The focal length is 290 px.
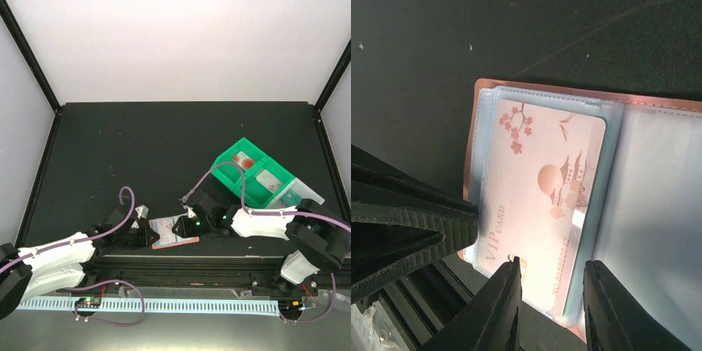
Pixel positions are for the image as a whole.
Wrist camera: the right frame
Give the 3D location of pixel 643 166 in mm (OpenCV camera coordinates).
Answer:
(39, -3, 93)

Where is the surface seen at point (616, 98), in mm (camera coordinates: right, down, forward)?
(34, -29, 107)

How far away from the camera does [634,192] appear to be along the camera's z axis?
0.096 m

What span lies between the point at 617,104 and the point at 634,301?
6.6cm

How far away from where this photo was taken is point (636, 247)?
9.7 cm

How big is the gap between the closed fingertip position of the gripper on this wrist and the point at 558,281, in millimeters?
28

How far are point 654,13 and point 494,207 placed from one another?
103mm

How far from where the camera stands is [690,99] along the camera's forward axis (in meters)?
0.091

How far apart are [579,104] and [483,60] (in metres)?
0.074

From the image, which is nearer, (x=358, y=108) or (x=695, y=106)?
(x=695, y=106)

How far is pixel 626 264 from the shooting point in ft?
0.326

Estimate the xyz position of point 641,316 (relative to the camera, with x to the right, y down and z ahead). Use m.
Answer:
(0.023, 0.029, 0.056)

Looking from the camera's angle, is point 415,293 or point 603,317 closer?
point 603,317

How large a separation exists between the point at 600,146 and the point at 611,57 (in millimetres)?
36

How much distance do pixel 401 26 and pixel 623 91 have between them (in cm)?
18.5

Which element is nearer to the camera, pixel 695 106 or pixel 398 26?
pixel 695 106

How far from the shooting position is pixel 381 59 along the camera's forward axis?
0.784 ft

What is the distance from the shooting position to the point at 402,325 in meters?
0.245

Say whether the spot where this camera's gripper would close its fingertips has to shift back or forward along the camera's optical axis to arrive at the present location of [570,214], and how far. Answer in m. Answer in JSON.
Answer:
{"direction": "forward", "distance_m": 0.018}

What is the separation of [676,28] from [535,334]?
0.148 meters

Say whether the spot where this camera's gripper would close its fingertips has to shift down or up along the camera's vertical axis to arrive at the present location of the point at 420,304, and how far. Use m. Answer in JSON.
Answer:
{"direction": "down", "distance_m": 0.064}

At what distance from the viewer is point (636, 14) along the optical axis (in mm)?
101

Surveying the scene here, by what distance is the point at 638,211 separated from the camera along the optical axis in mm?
95

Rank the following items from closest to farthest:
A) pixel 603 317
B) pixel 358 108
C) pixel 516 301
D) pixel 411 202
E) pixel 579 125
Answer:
pixel 603 317 < pixel 516 301 < pixel 579 125 < pixel 411 202 < pixel 358 108

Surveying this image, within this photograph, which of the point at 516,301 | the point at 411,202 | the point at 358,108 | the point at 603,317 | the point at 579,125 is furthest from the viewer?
the point at 358,108

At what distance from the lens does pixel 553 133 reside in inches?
4.47

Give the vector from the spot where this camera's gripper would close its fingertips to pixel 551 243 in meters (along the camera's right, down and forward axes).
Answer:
(0.002, -0.005, 0.025)
